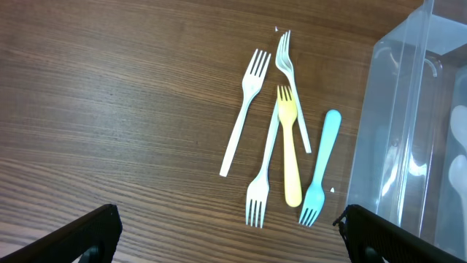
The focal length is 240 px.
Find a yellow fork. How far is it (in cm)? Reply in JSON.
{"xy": [286, 101], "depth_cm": 31.5}
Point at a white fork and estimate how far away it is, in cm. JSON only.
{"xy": [253, 79], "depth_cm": 31.7}
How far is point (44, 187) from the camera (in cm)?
28.2
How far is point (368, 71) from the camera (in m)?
0.335
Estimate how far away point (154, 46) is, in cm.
31.5
